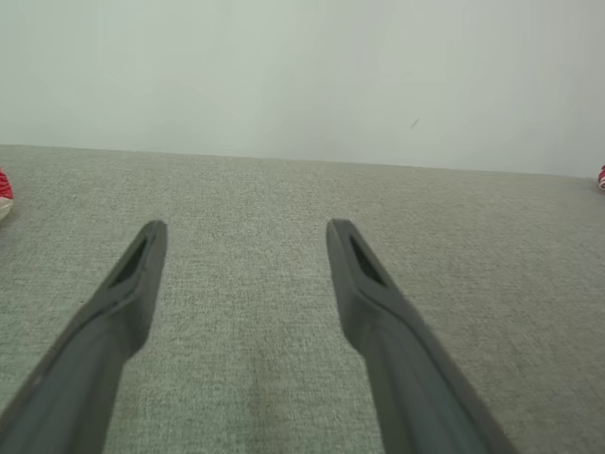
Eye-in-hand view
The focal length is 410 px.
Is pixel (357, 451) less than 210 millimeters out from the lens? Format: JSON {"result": true}
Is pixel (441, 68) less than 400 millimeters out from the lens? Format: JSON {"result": false}
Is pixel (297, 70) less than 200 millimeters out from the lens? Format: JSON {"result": false}
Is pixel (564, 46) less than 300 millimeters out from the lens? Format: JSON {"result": false}
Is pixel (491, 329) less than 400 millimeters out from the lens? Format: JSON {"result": true}
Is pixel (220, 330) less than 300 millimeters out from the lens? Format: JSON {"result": true}
